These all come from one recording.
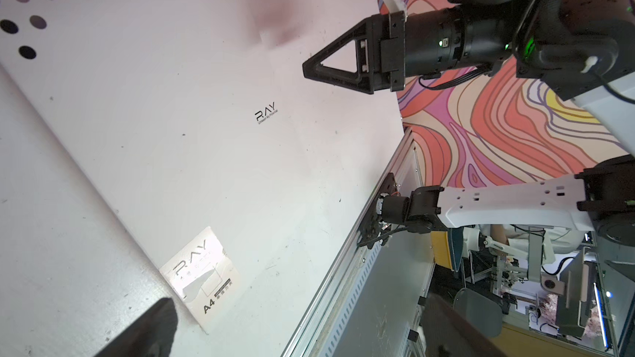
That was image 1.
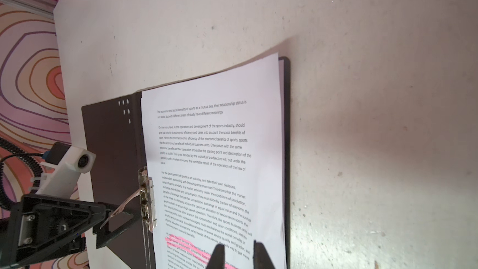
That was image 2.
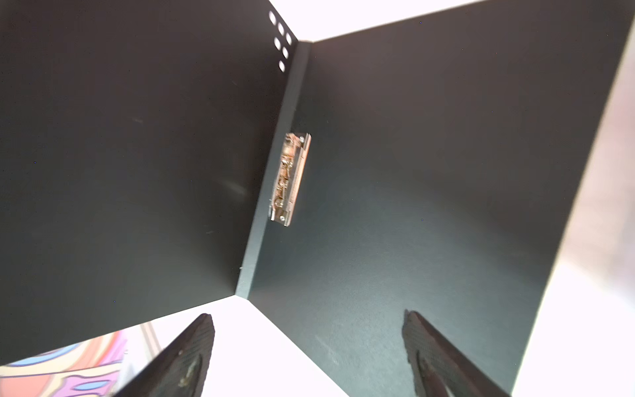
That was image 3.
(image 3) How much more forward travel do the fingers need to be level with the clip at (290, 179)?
17.8 centimetres along the approach axis.
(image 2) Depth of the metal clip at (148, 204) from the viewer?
I'd estimate 28.7 centimetres.
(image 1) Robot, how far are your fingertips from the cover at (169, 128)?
Around 21.7 centimetres to the cover at (169, 128).
